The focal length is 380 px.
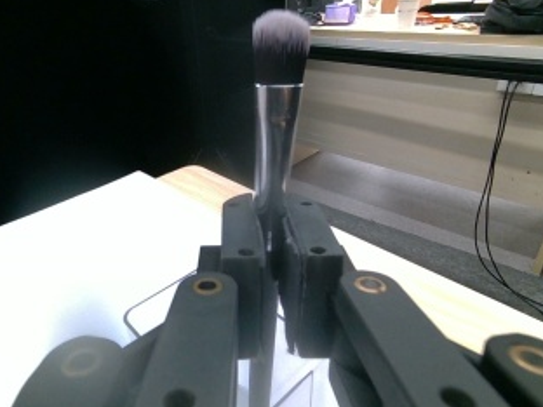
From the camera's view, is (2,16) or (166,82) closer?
(2,16)

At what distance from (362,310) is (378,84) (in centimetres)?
145.7

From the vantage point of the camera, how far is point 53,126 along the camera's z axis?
3.440 ft

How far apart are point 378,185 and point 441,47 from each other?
0.981m

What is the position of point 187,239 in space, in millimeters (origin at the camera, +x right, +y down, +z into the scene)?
(-96, 40, 420)

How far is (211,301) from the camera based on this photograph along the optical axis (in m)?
0.064

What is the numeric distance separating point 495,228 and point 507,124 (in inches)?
20.91

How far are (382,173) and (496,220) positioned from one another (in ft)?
1.830

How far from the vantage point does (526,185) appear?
1.249m

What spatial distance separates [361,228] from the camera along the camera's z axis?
1.595 metres

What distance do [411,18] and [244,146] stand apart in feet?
2.528

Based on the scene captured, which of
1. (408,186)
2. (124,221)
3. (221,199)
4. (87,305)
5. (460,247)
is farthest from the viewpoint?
(408,186)

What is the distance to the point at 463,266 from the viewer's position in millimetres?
1390

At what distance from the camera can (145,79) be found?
1.261 m

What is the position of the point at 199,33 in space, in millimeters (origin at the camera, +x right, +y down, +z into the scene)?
(-251, -586, 1284)

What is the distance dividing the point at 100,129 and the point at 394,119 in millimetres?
1026

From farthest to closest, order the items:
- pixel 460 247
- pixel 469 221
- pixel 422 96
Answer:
pixel 469 221 → pixel 460 247 → pixel 422 96

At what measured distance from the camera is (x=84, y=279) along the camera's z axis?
36.5cm

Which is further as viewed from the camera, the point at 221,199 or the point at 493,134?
the point at 493,134

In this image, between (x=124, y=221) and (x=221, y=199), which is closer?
(x=124, y=221)

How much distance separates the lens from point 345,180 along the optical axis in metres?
1.947

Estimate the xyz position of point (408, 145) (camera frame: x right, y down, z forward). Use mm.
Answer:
(491, -212, 1428)

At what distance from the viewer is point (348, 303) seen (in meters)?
0.067
